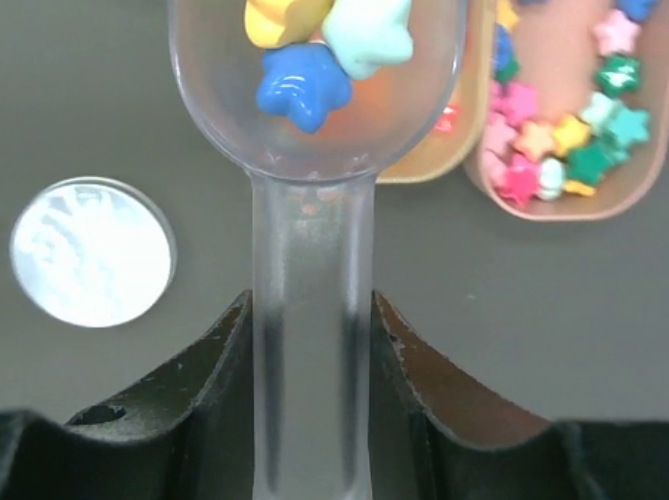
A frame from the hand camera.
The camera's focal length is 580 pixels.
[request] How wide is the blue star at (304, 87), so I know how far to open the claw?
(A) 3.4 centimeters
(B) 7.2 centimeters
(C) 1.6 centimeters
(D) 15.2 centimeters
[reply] C
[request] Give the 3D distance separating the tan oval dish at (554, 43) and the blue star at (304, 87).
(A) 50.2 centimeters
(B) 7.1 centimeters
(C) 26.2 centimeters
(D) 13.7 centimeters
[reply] C
